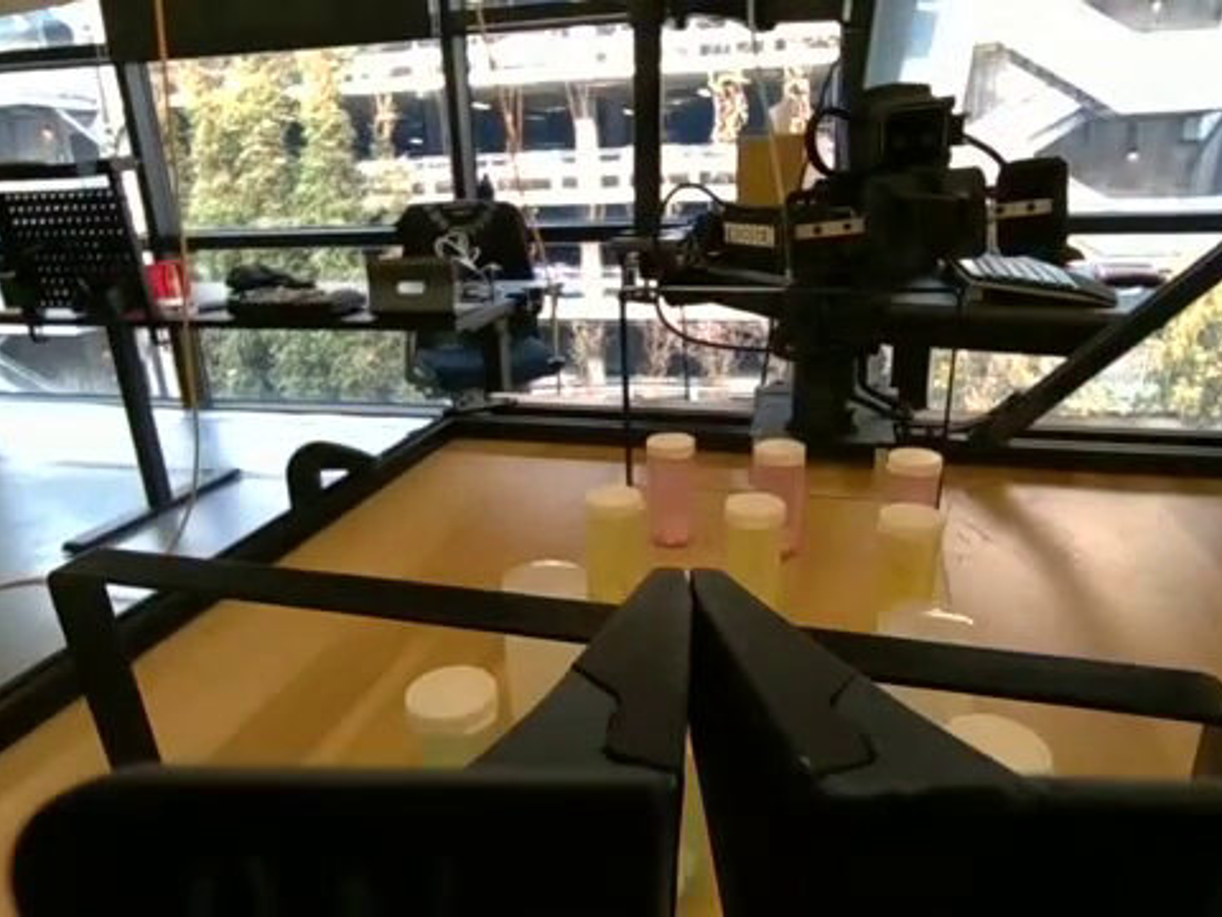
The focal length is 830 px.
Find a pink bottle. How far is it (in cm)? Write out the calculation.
Position in the image: (670, 447)
Edges: (670, 434), (670, 546)
Span in pixels = 546 - 434 = 112 px
Physical span ~ 6.6 cm
Depth = focal length * physical span / span in pixels = 830 * 6.6 / 112 = 48.9 cm
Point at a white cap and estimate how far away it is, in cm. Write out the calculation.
Position in the image: (449, 699)
Edges: (406, 700), (497, 700)
Span in pixels = 497 - 406 = 91 px
Physical span ~ 2.8 cm
Depth = focal length * physical span / span in pixels = 830 * 2.8 / 91 = 25.5 cm
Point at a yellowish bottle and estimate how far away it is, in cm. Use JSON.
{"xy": [754, 510], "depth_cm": 36.9}
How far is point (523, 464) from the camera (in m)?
0.756
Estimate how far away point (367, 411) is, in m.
3.423
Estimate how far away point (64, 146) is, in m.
3.327
